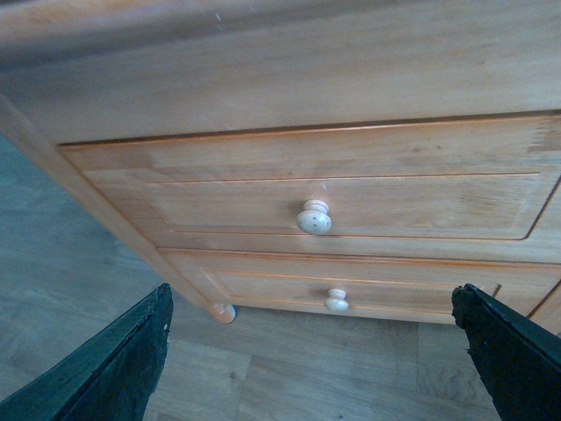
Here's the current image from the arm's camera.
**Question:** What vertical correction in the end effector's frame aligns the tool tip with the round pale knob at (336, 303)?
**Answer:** 18.3 centimetres down

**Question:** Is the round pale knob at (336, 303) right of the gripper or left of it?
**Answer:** right

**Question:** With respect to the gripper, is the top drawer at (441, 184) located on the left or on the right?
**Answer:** right

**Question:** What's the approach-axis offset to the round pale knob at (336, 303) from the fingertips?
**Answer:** 18.4 centimetres

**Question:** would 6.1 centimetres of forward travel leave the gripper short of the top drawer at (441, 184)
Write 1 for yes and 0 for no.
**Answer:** 1

